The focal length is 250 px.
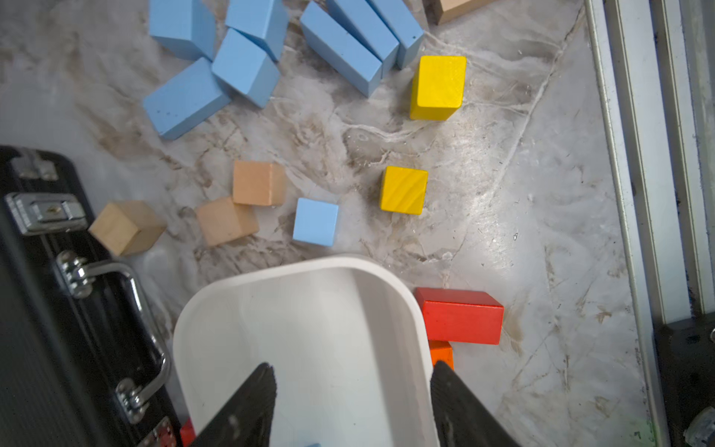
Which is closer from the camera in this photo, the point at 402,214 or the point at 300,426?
the point at 402,214

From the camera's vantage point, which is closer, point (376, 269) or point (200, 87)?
point (376, 269)

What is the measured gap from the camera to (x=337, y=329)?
0.22 metres

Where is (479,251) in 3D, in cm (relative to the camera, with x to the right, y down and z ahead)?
(10.5, 1.6, 21.0)

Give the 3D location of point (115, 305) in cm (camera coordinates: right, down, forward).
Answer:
(-19.4, 5.7, 20.4)

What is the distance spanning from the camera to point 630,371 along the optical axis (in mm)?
216

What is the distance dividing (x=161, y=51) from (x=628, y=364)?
1.533ft

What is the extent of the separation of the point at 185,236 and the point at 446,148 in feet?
0.77

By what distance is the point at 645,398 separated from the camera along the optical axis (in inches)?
8.59

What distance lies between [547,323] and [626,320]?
0.06m

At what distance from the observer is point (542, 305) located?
213 mm

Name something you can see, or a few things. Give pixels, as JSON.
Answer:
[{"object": "white tub", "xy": [294, 267]}]

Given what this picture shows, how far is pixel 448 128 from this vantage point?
20.0 cm

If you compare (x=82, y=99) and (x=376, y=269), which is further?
(x=82, y=99)

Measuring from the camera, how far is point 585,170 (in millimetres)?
198

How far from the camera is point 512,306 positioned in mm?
214

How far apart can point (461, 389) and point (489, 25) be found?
0.23m

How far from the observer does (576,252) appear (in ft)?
0.68
